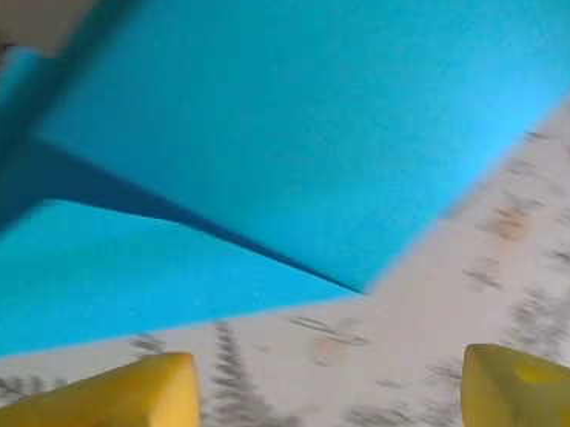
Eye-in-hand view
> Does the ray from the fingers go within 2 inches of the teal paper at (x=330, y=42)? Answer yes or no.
Yes
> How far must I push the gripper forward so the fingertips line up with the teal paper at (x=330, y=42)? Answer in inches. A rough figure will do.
2
